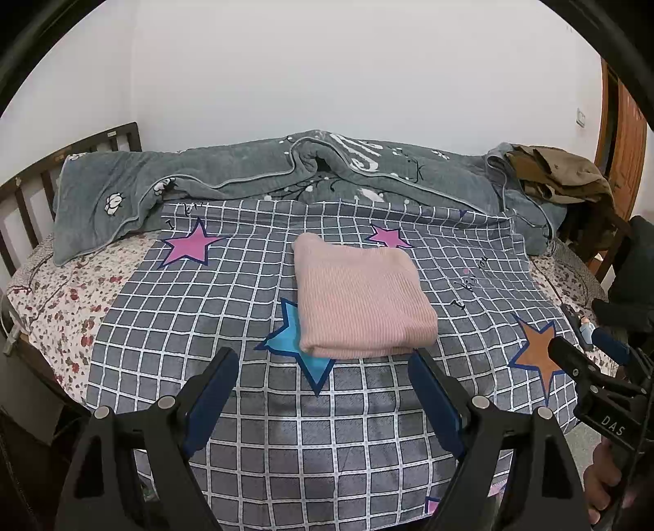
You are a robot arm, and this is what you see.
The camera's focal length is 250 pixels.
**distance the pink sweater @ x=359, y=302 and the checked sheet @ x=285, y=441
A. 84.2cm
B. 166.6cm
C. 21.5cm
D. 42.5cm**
C. 21.5cm

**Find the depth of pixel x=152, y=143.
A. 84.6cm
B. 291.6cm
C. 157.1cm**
A. 84.6cm

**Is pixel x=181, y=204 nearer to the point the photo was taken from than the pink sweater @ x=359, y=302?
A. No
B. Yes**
A. No

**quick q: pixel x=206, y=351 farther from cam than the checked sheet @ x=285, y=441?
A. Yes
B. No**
A. Yes

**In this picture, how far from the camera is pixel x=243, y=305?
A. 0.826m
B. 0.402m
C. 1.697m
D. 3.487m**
B. 0.402m

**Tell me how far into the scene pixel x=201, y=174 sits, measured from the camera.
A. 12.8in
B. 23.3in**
B. 23.3in

